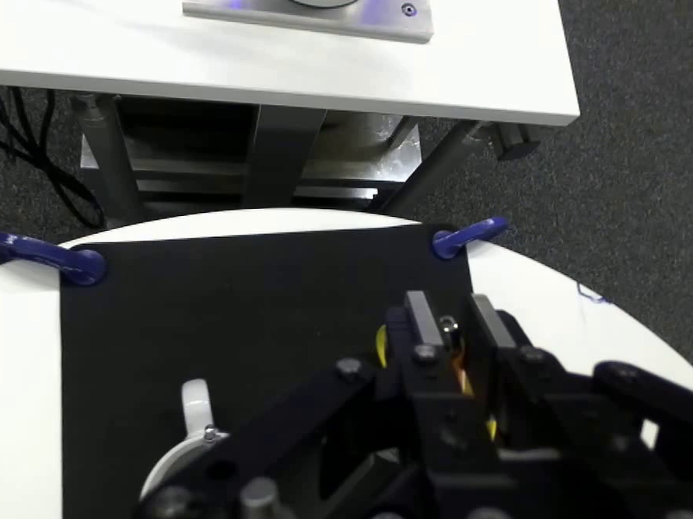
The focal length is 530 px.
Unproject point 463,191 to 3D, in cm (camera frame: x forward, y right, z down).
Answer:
(142.9, 31.3, -18.2)

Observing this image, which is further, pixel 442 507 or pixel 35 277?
pixel 35 277

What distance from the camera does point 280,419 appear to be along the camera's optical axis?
10.3cm

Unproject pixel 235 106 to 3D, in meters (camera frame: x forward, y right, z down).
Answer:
(0.883, -0.184, -0.253)

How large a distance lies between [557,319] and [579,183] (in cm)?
111.9

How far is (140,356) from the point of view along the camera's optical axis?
1.430 ft

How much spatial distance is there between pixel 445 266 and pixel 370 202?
55.6 cm

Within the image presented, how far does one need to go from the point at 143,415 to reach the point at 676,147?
1779 mm

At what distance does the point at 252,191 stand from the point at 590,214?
106.6 centimetres

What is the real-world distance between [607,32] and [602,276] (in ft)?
2.701

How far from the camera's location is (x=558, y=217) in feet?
4.872

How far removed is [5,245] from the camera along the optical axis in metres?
0.403

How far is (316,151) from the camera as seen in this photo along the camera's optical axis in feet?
3.294

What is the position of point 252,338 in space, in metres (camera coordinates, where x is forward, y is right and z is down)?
(0.462, -0.082, 0.069)

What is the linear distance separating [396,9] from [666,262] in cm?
134.1

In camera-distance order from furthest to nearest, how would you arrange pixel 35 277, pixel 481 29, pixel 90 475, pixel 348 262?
pixel 481 29 → pixel 348 262 → pixel 35 277 → pixel 90 475

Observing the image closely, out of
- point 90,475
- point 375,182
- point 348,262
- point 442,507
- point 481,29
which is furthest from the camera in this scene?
point 375,182

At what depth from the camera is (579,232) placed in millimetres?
1489

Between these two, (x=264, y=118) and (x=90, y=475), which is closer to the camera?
(x=90, y=475)

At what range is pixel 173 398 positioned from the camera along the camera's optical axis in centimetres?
43.4

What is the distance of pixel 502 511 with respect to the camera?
7.3 cm

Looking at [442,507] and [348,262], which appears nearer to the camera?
[442,507]

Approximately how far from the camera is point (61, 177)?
37.84 inches
